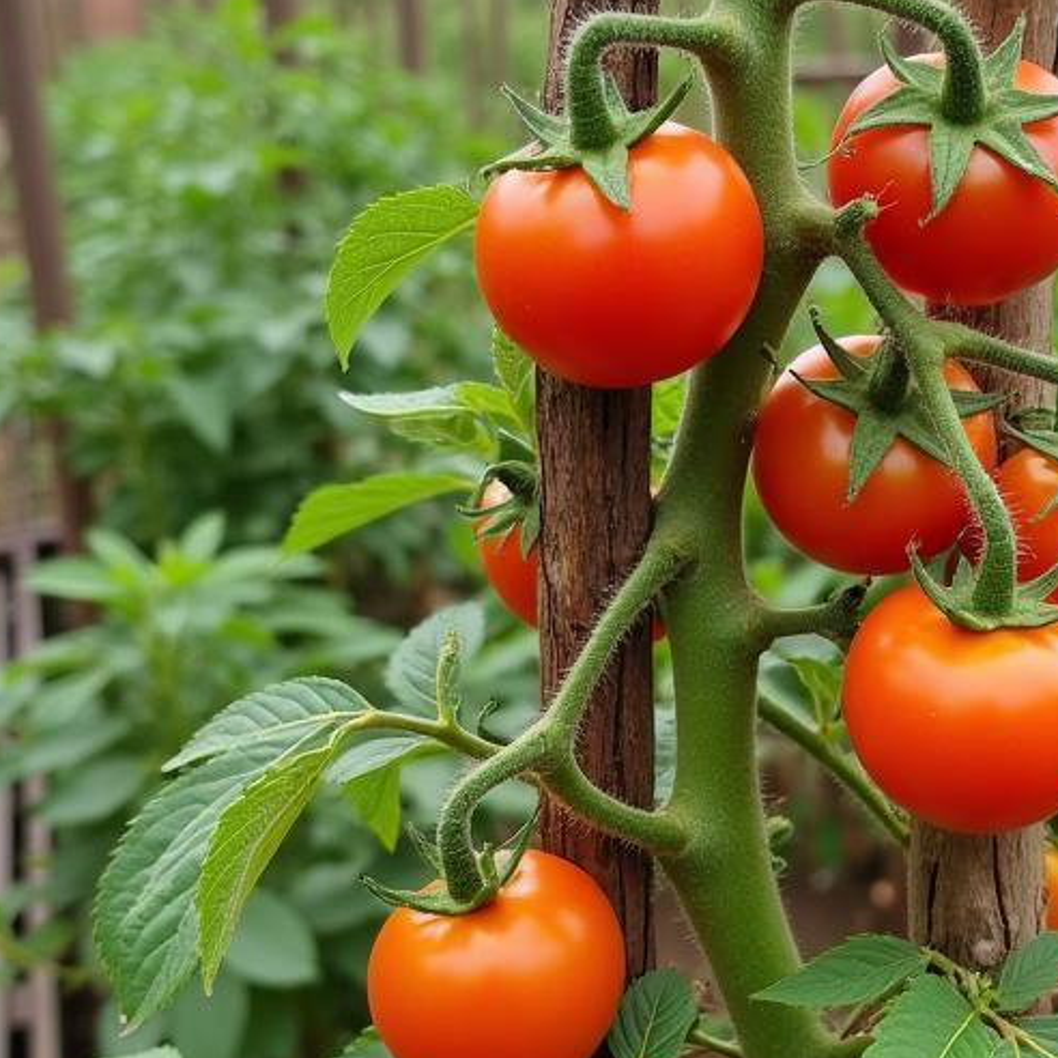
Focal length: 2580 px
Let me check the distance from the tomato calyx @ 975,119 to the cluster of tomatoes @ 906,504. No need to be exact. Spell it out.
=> eight centimetres
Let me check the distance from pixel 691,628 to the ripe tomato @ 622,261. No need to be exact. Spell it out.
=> eleven centimetres
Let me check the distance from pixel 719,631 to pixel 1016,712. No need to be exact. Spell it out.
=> ten centimetres
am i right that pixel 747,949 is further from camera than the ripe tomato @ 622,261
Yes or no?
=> yes
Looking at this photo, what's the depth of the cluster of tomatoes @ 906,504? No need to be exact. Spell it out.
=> fifty-six centimetres
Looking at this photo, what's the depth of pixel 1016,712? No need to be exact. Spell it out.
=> fifty-three centimetres
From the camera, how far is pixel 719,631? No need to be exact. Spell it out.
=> sixty centimetres
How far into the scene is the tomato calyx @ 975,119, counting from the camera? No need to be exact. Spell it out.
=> fifty-three centimetres
